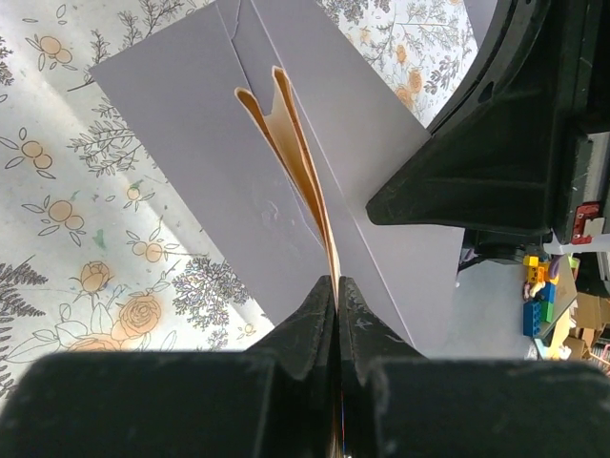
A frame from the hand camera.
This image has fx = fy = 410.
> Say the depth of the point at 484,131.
Relative to the camera, the point at 484,131 sits at a depth of 155 mm.
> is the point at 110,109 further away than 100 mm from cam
yes
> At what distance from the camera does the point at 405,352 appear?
The distance between the lens and the point at 405,352 is 80 mm.
